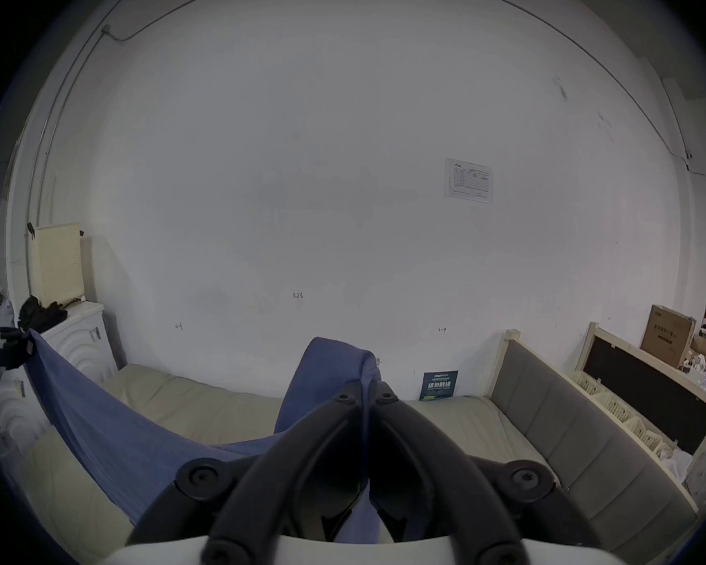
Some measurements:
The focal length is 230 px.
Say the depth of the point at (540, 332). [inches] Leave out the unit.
37.1
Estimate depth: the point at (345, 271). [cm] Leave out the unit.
88.0
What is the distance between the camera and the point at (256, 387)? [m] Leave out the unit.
0.963
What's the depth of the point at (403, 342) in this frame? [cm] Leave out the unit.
93.5
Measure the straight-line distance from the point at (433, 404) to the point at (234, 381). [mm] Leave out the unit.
950
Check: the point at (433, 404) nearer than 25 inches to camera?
nope
